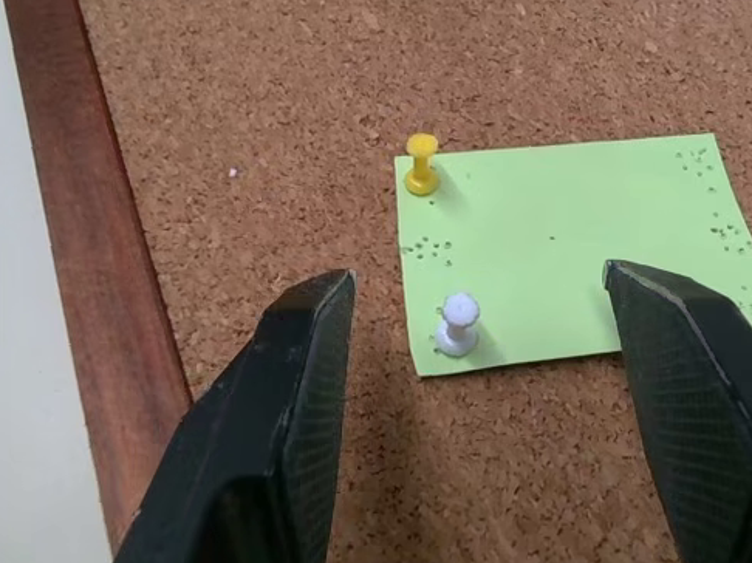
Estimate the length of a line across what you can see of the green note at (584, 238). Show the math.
Physical size ~ 7.6 cm
Edge pixels: (400, 258), (745, 221)
Apparent size = sqrt((745 - 400)**2 + (258 - 221)**2) = 347 px
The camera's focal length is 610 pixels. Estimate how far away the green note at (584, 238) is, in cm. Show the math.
Distance = focal length * physical size / apparent size = 610 * 7.6 / 347 = 13.4 cm
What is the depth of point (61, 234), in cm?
12.7
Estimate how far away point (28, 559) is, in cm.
10.2
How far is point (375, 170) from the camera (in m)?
0.14
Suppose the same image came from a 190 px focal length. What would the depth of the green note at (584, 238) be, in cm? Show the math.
Distance = focal length * physical size / apparent size = 190 * 7.6 / 347 = 4.2 cm
